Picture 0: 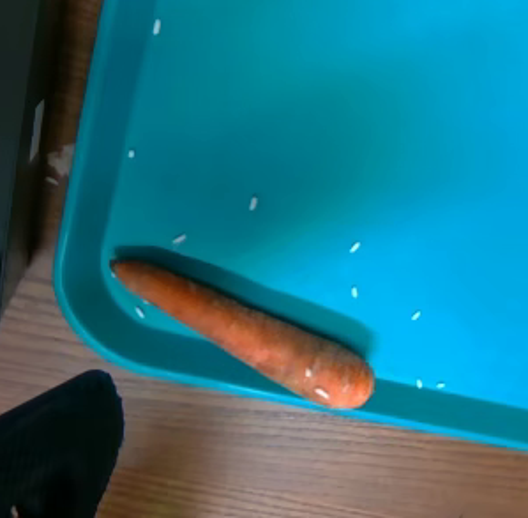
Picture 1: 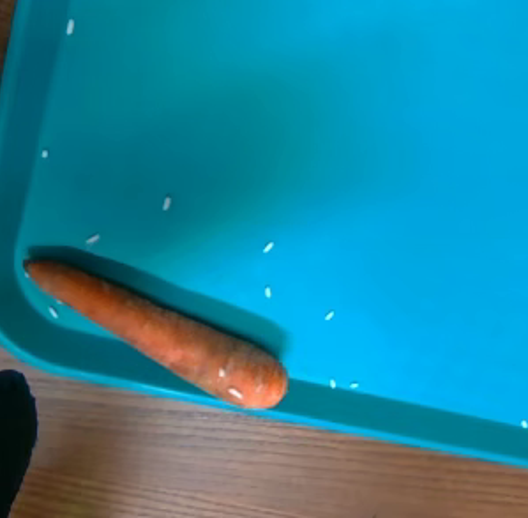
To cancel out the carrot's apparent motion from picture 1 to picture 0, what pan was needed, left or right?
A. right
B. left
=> A. right
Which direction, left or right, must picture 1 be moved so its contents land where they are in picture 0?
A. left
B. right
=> B. right
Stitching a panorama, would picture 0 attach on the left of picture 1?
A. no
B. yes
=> B. yes
